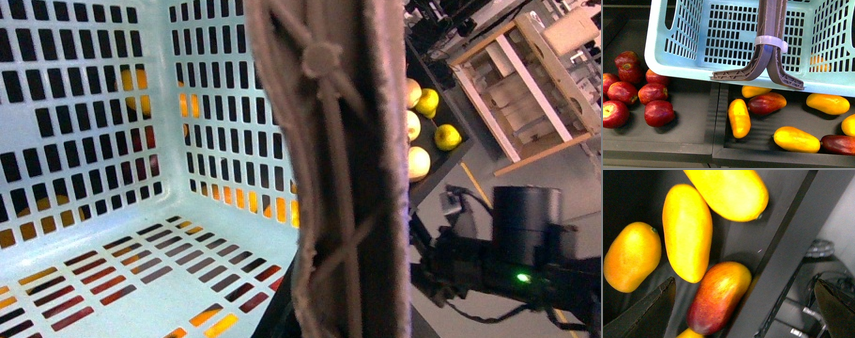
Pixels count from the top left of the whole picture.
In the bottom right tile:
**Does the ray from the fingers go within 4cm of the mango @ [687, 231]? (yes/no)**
no

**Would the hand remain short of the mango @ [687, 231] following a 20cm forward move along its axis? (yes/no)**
no

